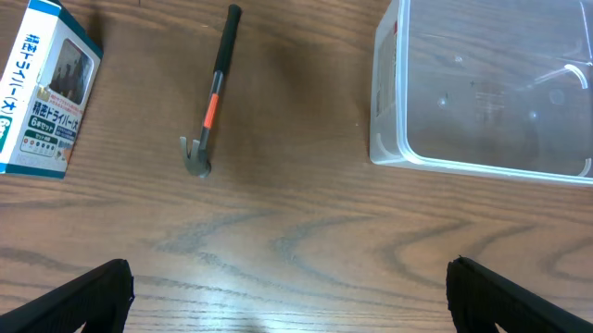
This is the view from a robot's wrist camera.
**Robot, how far forward along the tool axis is the box at x=54, y=59 from your fingertips?
A) 17.4 centimetres
B) 27.7 centimetres
C) 69.8 centimetres
D) 44.0 centimetres**
A

**how far up or down should you move the gripper, in its own frame, to line up on the box at x=54, y=59?
A) down by 4.5 centimetres
B) up by 4.5 centimetres**
B

**can u tell if the box at x=54, y=59 is left or right of gripper
A) left
B) right**
A

